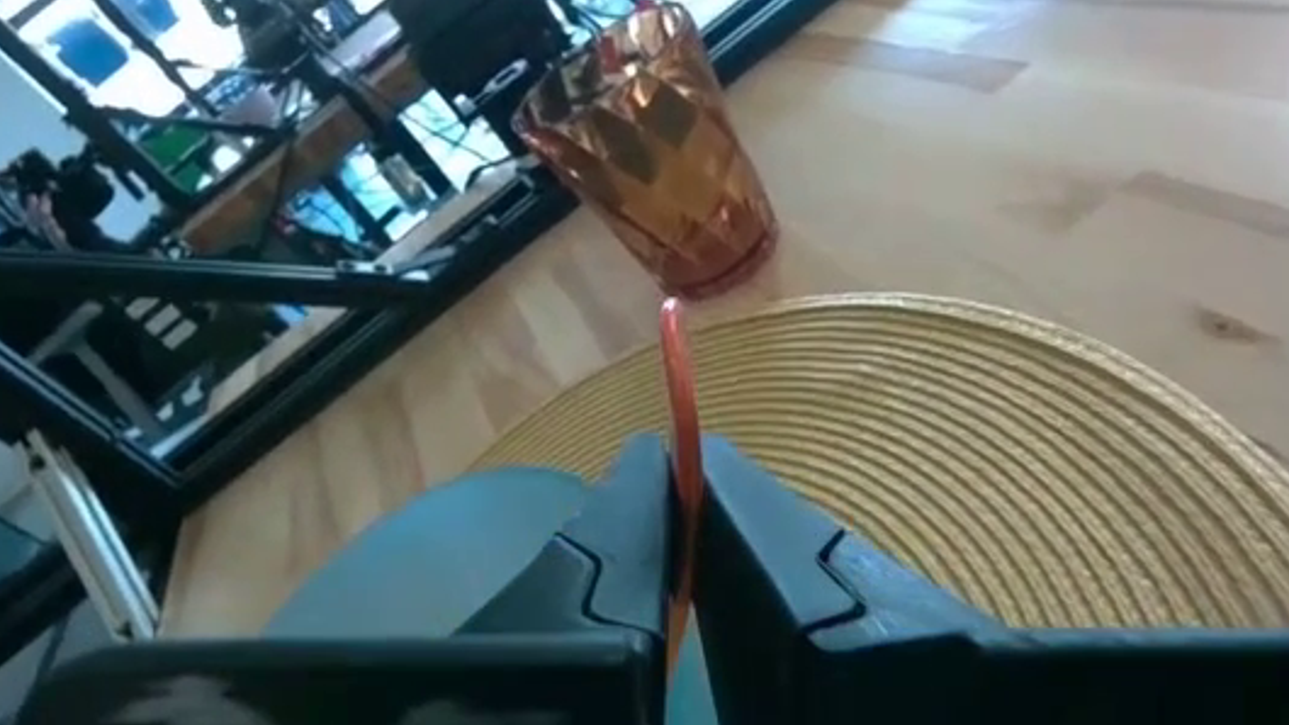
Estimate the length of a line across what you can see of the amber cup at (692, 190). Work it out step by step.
True size ≈ 13.0 cm
Endpoints: (584, 48), (752, 269)
Apparent size = √((752 − 584)² + (269 − 48)²) = 278 px
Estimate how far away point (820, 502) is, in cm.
25.5
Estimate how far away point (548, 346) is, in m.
0.424
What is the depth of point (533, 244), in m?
0.529
